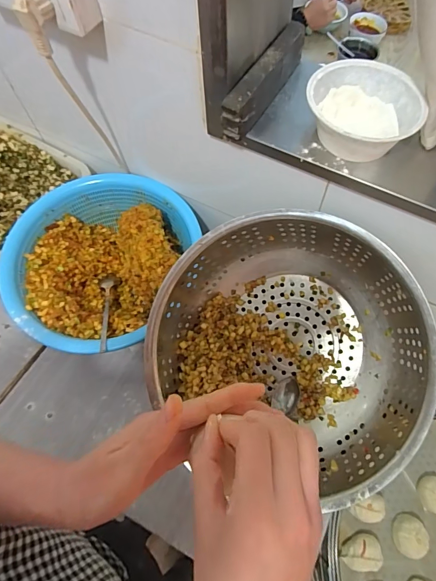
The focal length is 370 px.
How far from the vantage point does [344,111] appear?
1.503ft

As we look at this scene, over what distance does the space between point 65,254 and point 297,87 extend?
493 millimetres

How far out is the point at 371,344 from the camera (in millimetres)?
574

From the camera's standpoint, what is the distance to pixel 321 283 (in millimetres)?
602

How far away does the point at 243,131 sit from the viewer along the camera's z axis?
445mm

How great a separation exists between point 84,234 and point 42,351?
8.94 inches

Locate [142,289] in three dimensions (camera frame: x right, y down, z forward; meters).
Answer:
(-0.120, -0.011, 0.648)

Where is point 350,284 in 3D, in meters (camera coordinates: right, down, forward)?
(0.219, -0.015, 0.579)

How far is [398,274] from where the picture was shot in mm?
470

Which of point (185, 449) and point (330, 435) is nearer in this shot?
point (185, 449)

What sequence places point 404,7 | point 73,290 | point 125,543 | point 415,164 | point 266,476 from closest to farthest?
point 266,476, point 415,164, point 125,543, point 73,290, point 404,7

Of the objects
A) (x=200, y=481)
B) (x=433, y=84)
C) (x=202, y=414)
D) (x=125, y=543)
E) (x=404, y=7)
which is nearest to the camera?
(x=200, y=481)

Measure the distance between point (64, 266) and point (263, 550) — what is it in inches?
23.50

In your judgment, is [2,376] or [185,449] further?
[2,376]

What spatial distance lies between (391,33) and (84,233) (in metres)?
1.322

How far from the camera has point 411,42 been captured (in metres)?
1.189

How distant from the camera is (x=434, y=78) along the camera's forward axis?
0.360 metres

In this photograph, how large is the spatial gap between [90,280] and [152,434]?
1.707ft

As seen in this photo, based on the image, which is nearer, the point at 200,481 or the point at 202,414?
the point at 200,481

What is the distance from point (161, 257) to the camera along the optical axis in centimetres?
62.4

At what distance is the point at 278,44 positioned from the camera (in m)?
0.452

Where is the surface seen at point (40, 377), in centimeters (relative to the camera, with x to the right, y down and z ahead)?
(-30.7, 14.2, 72.6)

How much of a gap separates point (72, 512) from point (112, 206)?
57.6 centimetres
